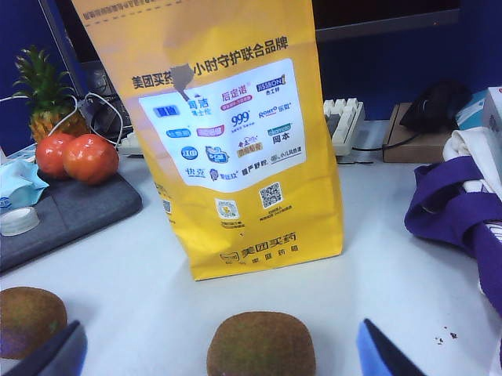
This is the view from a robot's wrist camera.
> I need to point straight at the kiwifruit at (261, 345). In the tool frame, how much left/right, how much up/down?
right 0.4 in, then down 4.9 in
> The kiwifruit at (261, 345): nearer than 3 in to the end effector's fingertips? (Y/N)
N
